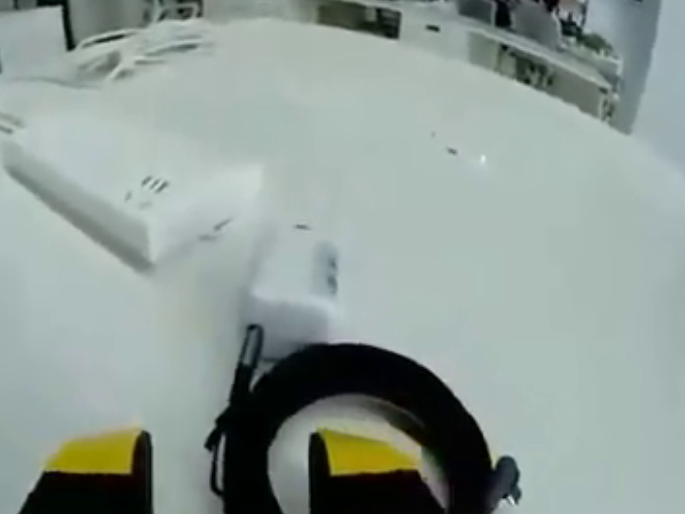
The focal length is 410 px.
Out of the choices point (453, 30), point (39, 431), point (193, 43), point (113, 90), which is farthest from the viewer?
point (453, 30)

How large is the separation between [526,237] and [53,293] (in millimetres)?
300

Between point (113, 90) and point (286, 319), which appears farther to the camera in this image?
point (113, 90)

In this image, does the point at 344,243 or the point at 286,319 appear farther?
the point at 344,243

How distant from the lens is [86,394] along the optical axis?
13.4cm

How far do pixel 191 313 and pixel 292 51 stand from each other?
0.561 meters

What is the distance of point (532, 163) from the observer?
39.2 cm

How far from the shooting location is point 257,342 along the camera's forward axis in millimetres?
146

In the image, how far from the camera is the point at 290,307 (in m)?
0.144

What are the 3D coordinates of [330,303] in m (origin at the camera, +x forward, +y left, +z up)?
(0.148, 0.004, -0.017)

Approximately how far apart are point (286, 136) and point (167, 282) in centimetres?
19.0

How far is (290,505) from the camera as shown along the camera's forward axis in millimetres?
118

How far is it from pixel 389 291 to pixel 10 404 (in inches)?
7.31

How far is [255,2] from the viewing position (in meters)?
2.338

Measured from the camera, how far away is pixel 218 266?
0.203m

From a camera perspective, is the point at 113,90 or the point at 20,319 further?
the point at 113,90

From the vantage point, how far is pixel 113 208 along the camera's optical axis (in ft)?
0.633

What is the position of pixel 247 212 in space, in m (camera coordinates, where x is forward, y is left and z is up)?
(0.242, 0.057, 0.027)

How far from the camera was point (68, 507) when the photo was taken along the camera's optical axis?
5.8 cm

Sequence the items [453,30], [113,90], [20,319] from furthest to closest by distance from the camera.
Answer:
[453,30] → [113,90] → [20,319]

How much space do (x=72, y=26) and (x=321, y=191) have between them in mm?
4449

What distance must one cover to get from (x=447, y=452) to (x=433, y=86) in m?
0.546

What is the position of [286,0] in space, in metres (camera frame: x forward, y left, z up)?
(2.270, 0.265, 1.654)
